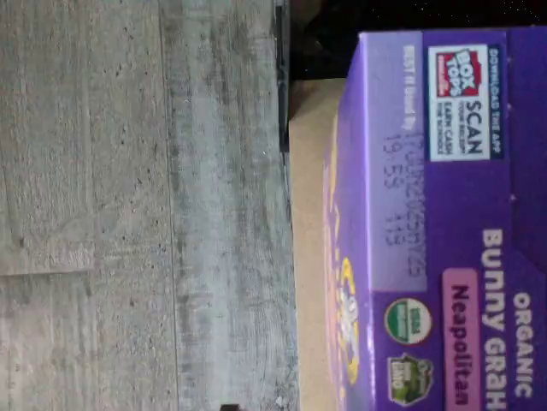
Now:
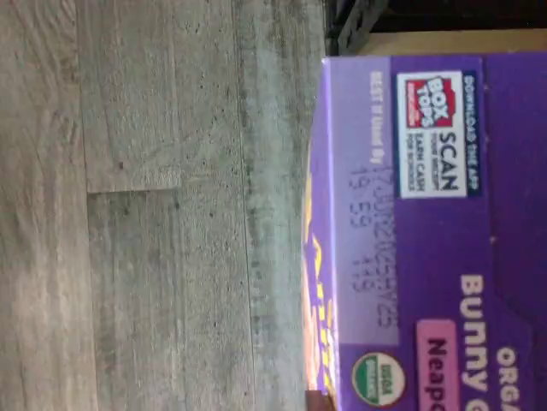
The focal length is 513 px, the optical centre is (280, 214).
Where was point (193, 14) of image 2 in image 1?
[113, 53]
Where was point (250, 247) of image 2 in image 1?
[181, 344]
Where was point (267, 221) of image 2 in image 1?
[203, 311]
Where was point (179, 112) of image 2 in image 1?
[94, 175]
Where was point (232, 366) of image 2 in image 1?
out of view
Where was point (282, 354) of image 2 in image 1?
out of view
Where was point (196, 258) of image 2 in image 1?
[111, 359]
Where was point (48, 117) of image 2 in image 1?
out of view
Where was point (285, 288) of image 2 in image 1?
[225, 400]
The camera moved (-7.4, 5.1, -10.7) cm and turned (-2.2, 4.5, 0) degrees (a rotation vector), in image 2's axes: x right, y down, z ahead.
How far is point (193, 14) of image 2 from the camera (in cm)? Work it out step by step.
In image 1: (113, 53)
Lens distortion: small
Corrected for the turn = (113, 53) rotated by (2.2, -4.5, 0) degrees = (65, 26)
Disparity in x = 65 - 193 = -128 px
Pixels from centre = 65 - 280 = -215 px
Depth = (focal length * move right - pixels from centre * move ahead) / disparity = (513 * (-7.4) - (-215) * (-10.7)) / (-128) = (-3796.2 - 2300.5) / (-128) = -6096.7 / (-128) = 47.6 cm
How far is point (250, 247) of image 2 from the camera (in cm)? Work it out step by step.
In image 1: (181, 344)
Lens distortion: small
Corrected for the turn = (181, 344) rotated by (2.2, -4.5, 0) degrees = (140, 325)
Disparity in x = 140 - 250 = -110 px
Pixels from centre = 140 - 280 = -140 px
Depth = (focal length * move right - pixels from centre * move ahead) / disparity = (513 * (-7.4) - (-140) * (-10.7)) / (-110) = (-3796.2 - 1498) / (-110) = -5294.2 / (-110) = 48.1 cm
